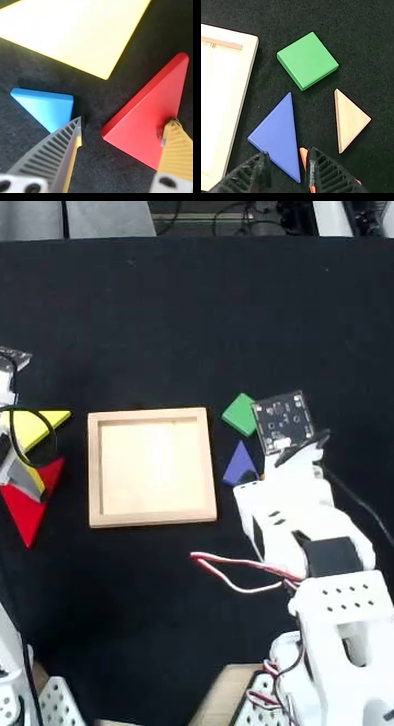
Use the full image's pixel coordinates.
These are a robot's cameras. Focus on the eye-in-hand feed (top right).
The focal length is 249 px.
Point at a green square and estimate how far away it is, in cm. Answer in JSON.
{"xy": [308, 60], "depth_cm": 19.2}
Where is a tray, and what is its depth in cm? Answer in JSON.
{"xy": [240, 103], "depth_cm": 18.5}
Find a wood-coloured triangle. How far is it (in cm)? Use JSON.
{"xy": [348, 120], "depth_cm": 18.6}
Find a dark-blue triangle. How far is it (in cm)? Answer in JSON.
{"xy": [278, 135], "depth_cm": 17.7}
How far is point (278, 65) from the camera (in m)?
0.200
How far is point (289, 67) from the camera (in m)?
0.190
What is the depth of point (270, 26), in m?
0.207
